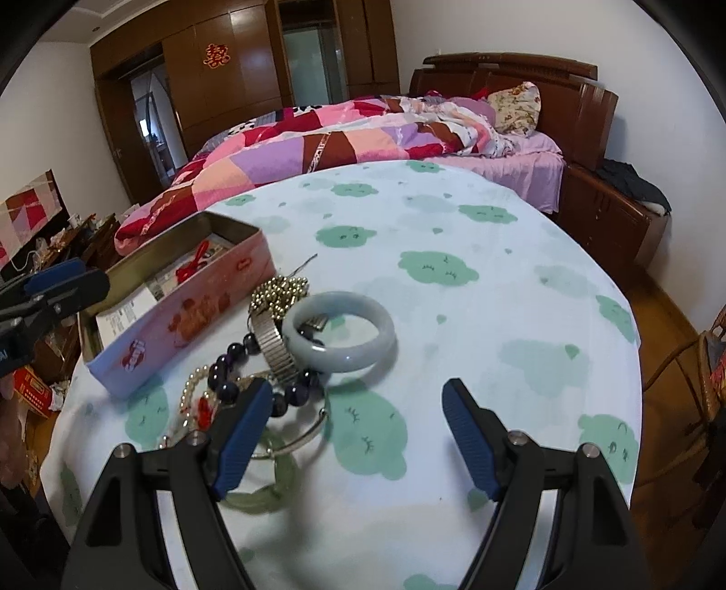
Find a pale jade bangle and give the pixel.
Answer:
(339,331)

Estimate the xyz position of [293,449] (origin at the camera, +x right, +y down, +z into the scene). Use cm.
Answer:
(-3.1, 7.0, 12.6)

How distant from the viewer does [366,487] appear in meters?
0.120

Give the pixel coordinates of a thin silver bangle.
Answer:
(300,443)

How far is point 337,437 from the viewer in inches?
5.63

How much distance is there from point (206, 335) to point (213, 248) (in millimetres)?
147

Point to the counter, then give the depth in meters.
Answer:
(522, 282), 0.203 meters

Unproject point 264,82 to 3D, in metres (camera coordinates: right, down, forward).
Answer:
(-0.993, -2.505, 2.188)

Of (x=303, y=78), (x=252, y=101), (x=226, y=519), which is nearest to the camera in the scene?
(x=226, y=519)

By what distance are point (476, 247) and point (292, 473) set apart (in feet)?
0.788

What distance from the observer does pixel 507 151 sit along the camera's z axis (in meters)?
0.935

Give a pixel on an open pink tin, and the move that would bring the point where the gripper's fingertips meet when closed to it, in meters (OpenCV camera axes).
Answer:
(182, 313), offset (-0.138, -0.033, 0.062)

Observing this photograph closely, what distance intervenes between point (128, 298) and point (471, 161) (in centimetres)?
112.9

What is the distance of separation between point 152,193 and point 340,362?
162.80 inches

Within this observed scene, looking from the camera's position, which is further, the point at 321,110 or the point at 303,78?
the point at 303,78

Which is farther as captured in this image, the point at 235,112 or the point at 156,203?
the point at 235,112

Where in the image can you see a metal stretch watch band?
(272, 347)

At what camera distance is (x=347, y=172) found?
0.419 metres

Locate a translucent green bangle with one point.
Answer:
(268, 495)

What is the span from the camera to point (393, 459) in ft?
0.425

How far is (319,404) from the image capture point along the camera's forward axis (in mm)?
160

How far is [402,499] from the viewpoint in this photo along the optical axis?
0.112 meters

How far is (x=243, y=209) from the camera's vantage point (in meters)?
0.379
